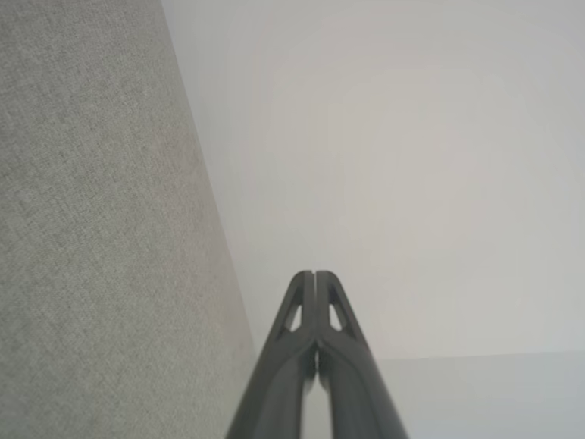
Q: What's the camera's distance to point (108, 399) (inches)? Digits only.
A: 8.4
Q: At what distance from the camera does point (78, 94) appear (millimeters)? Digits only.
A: 206
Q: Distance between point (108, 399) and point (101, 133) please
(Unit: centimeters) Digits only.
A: 15.2
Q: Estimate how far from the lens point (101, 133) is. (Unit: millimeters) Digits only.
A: 223
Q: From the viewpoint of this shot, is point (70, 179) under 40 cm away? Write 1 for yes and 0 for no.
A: 1
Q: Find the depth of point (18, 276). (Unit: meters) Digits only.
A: 0.163
